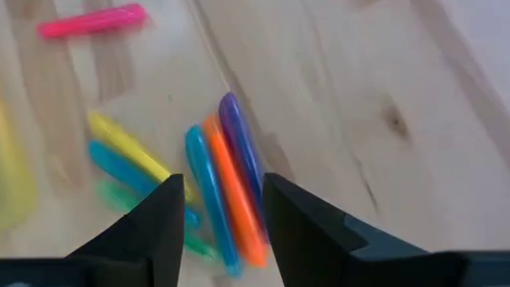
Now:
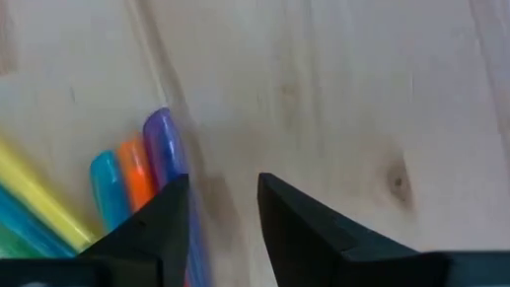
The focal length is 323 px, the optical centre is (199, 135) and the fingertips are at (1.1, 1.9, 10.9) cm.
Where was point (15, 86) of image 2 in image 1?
[133, 97]
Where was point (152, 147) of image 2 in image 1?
[225, 119]
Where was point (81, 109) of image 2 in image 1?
[175, 104]
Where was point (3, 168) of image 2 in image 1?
[126, 147]
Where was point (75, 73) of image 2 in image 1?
[171, 83]
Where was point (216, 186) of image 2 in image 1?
[270, 142]
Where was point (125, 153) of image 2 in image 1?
[208, 125]
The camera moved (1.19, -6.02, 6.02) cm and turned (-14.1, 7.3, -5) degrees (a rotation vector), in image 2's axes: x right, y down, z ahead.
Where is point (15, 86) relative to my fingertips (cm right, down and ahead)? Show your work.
Match in image 1: (133, 97)
Lens distortion: small
Corrected for the turn = (133, 97) rotated by (14.1, -7.3, 5) degrees = (90, 1)
Shift in y = 1 − 86 = -85 px
Pixels from centre = 1 − 135 = -134 px
Depth = (focal length × move down − pixels from centre × move ahead) / shift = (323 × (-6.02) − (-134) × 6.02) / (-85) = (-1944.46 − (-806.68)) / (-85) = -1137.78 / (-85) = 13.4 cm
Right of the camera = (x − centre x) × depth / focal length = (15 − 199) × 13.4 / 323 = -7.6 cm
Down from the camera = (y − centre y) × depth / focal length = (86 − 135) × 13.4 / 323 = -2.0 cm
From the fingertips = (right, down, depth) − fingertips = (-7.6, -2.0, 13.4) − (1.1, 1.9, 10.9) = (-8.7, -3.9, 2.5) cm
Between the fingers? no
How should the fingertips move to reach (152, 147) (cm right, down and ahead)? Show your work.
Match in image 1: (225, 119)
Lens distortion: small
Corrected for the turn = (225, 119) rotated by (14.1, -7.3, 5) degrees = (189, 37)
Shift in y = 37 − 147 = -110 px
Pixels from centre = 37 − 135 = -98 px
Depth = (focal length × move down − pixels from centre × move ahead) / shift = (323 × (-6.02) − (-98) × 6.02) / (-110) = (-1944.46 − (-589.96)) / (-110) = -1354.5 / (-110) = 12.3 cm
Right of the camera = (x − centre x) × depth / focal length = (152 − 199) × 12.3 / 323 = -1.8 cm
Down from the camera = (y − centre y) × depth / focal length = (147 − 135) × 12.3 / 323 = 0.5 cm
From the fingertips = (right, down, depth) − fingertips = (-1.8, 0.5, 12.3) − (1.1, 1.9, 10.9) = (-2.9, -1.4, 1.4) cm
Between the fingers? no
